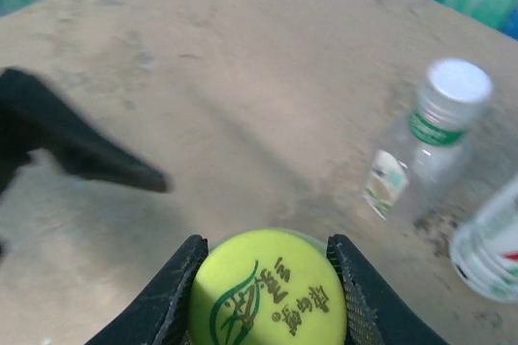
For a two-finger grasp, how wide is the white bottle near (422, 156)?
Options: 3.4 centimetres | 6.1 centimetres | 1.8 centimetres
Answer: 6.1 centimetres
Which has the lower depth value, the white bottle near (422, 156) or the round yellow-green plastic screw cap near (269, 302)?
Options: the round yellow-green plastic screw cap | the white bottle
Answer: the round yellow-green plastic screw cap
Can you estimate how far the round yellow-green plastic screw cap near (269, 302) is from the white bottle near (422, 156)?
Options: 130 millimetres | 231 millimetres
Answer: 231 millimetres
